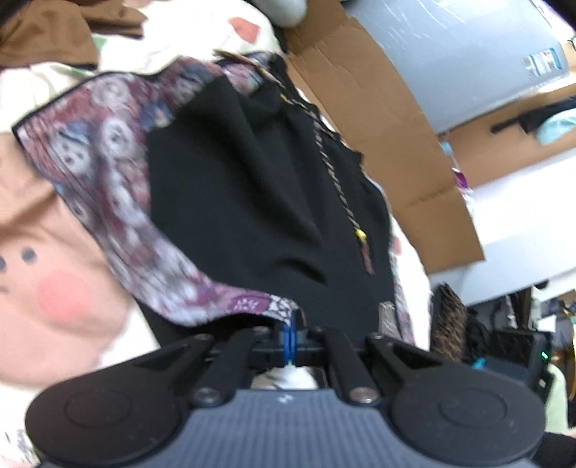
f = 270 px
Which of the surface at (141, 376) and the surface at (390, 52) is at the front, depth-wise?
A) the surface at (390, 52)
B) the surface at (141, 376)
B
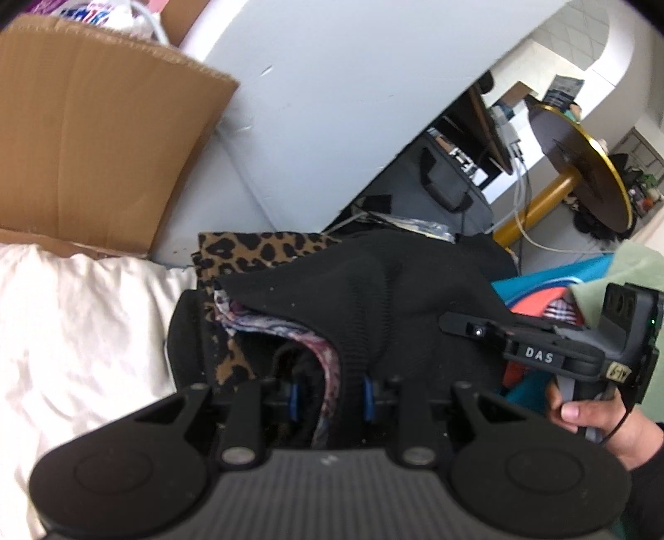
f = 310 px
Which of the surface at (228, 234) and the surface at (571, 133) is at the front, depth-wise?
A) the surface at (228, 234)
B) the surface at (571, 133)
A
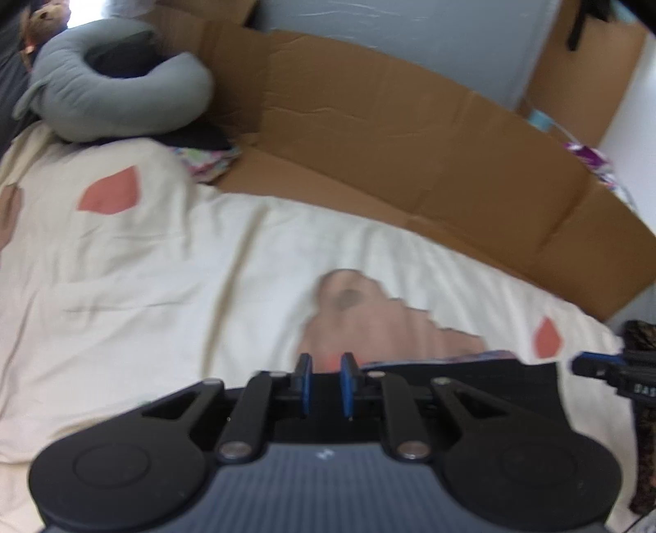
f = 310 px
Which of the surface at (263, 100) and the surface at (90, 388) is at the front, depth-wise?
A) the surface at (263, 100)
B) the surface at (90, 388)
B
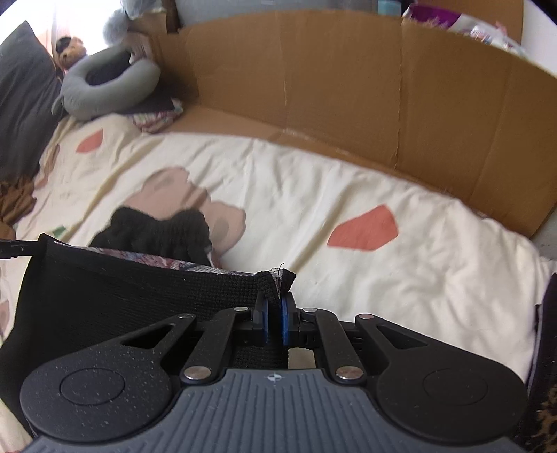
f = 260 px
Which of the surface at (190, 194) and the surface at (259, 145) is at the front, depth-wise?
A) the surface at (190, 194)
B) the surface at (259, 145)
A
